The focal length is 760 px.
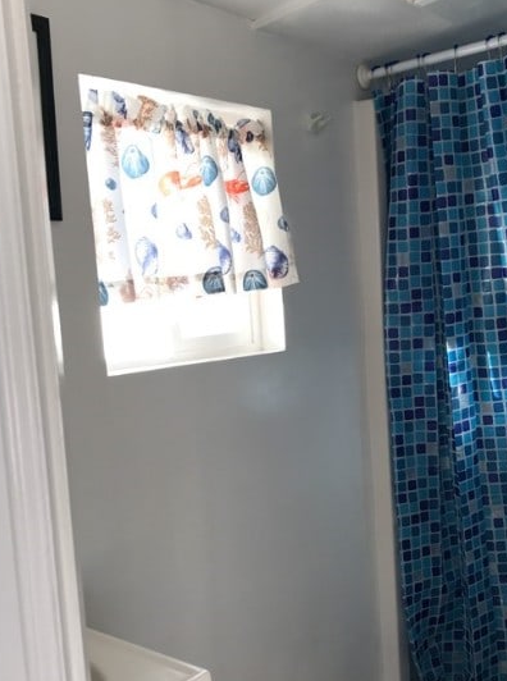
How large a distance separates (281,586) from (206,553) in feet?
1.10

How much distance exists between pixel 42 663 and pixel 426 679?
2.23 m

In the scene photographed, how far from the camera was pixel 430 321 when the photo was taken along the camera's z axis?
2428mm

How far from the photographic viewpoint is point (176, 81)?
76.7 inches

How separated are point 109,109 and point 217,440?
858 mm

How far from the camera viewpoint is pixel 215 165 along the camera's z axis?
1983mm

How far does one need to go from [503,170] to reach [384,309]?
21.4 inches

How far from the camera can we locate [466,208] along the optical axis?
238 centimetres

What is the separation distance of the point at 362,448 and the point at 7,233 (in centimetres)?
207

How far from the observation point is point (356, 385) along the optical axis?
2.50 metres

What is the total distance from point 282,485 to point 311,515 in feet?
0.58

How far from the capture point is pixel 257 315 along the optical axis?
89.3 inches

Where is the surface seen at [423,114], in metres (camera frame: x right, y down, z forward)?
(0.52, -0.69, 2.40)

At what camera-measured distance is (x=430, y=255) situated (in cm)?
243

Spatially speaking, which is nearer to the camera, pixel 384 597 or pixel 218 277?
pixel 218 277

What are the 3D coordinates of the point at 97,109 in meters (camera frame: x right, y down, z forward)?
(-0.36, -0.53, 1.80)

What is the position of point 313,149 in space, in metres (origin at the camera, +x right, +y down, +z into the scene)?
(0.18, -0.58, 2.35)

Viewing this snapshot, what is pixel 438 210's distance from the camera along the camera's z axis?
2393 millimetres

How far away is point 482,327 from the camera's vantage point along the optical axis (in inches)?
92.9

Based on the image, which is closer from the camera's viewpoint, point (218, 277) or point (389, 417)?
point (218, 277)

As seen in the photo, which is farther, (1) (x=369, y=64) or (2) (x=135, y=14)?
(1) (x=369, y=64)
